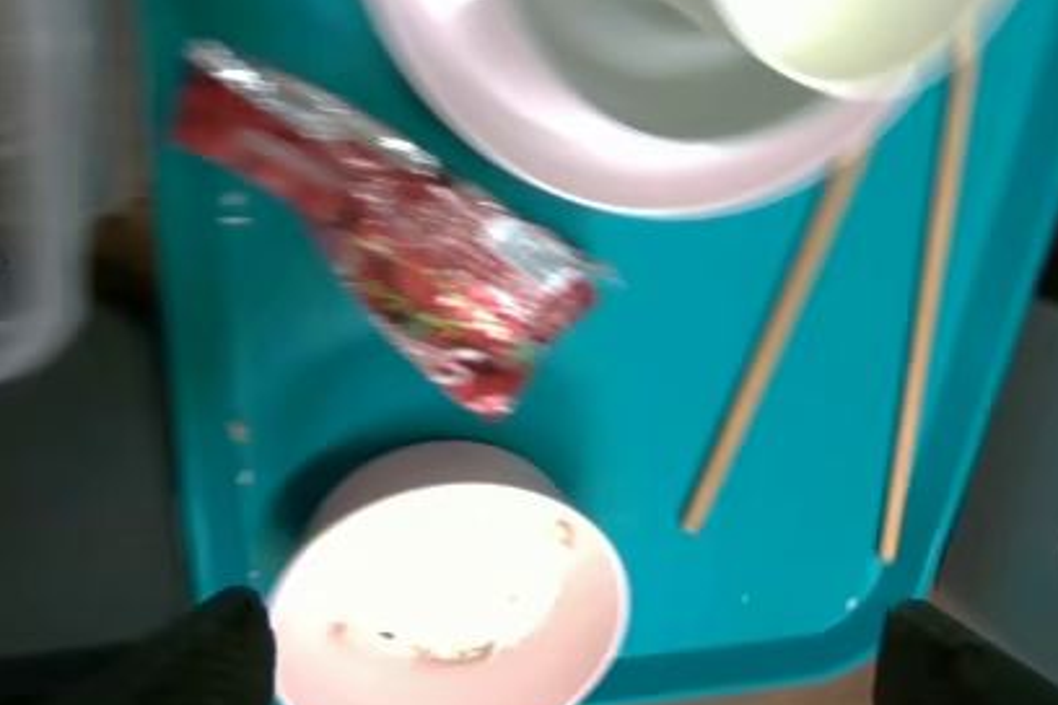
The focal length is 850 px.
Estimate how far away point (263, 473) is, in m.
0.288
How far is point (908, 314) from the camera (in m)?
0.329
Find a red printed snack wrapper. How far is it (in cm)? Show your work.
Location: (468, 281)
Edges: (190, 74), (543, 347)
Size in pixels = sqrt((543 - 190)^2 + (347 - 74)^2) = 446 px
Physical size ≈ 12.8 cm
Depth = focal length * physical size / size in pixels = 850 * 12.8 / 446 = 24.4 cm
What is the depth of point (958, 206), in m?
0.312
